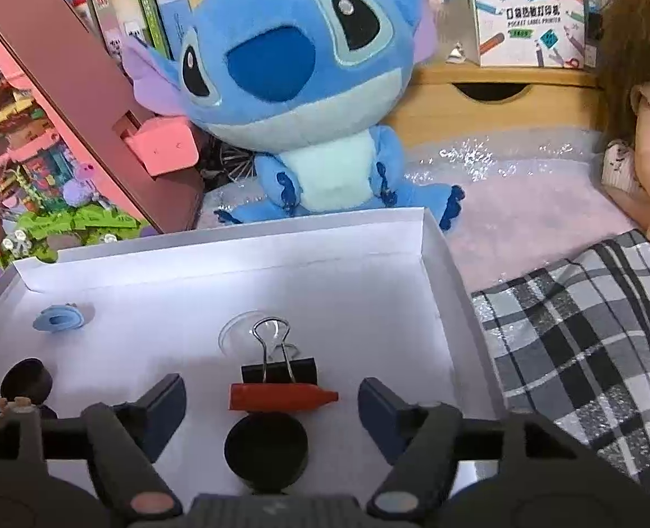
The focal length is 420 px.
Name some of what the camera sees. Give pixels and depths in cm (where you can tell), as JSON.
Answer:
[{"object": "black lid", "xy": [267, 453], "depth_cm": 15.3}, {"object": "red crayon", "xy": [281, 397], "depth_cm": 16.8}, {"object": "blue plush toy", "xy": [298, 93], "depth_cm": 20.7}, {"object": "clear suction cup", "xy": [239, 337]}, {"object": "black binder clip", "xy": [278, 368], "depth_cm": 17.9}, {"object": "tray", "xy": [441, 262], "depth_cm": 21.3}]

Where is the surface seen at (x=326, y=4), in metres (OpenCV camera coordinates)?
(0.004, -0.134, 0.187)

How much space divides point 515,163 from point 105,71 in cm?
33.1

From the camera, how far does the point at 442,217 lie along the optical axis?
251 mm

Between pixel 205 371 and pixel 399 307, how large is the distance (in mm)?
105

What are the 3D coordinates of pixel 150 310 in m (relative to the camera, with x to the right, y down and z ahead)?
(-0.104, 0.027, 0.234)

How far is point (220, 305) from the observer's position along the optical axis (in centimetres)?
23.1

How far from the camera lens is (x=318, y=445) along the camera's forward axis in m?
0.163

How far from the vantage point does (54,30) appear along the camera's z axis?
208 millimetres

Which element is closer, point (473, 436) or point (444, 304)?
point (473, 436)

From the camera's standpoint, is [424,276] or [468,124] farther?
[468,124]

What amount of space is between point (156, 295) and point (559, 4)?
407 mm

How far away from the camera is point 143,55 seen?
257 mm

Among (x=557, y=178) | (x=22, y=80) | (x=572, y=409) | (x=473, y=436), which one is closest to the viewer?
(x=473, y=436)

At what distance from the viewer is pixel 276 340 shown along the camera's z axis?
0.684ft

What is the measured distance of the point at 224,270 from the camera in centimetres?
25.2

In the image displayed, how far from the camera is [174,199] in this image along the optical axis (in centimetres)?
28.7

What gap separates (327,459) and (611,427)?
12.3 centimetres
